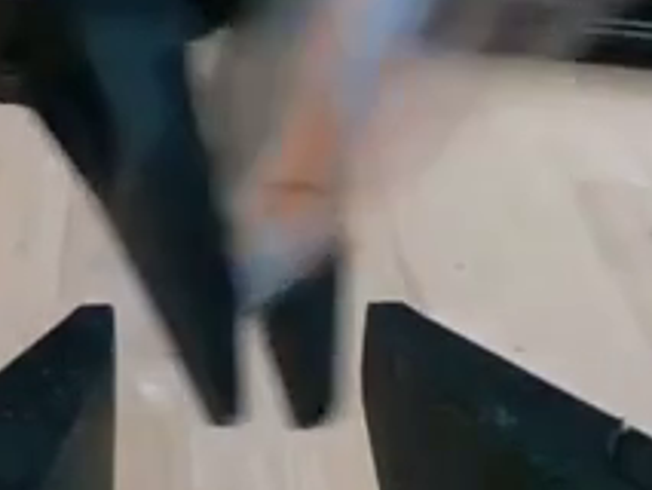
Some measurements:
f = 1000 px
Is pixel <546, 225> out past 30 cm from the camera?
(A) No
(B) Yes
B
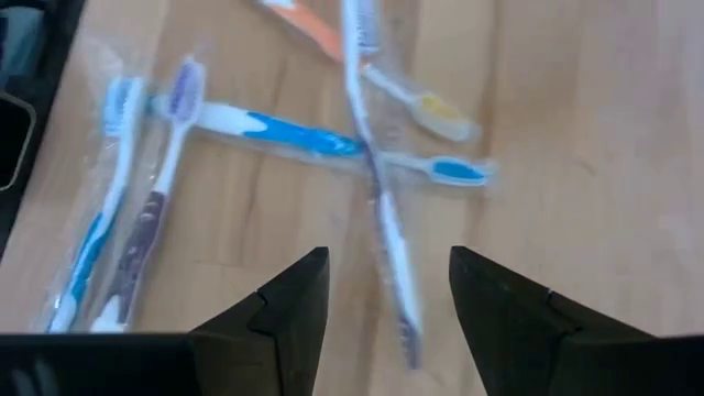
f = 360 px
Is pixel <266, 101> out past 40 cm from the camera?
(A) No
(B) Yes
A
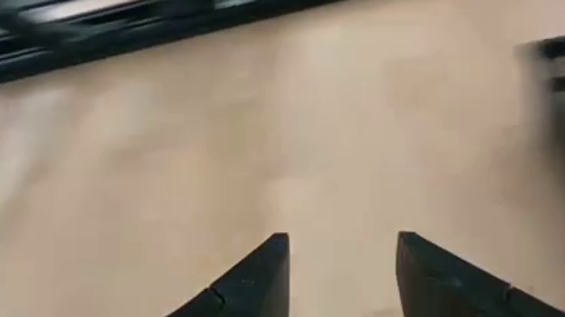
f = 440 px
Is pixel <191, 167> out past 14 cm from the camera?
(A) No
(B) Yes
B
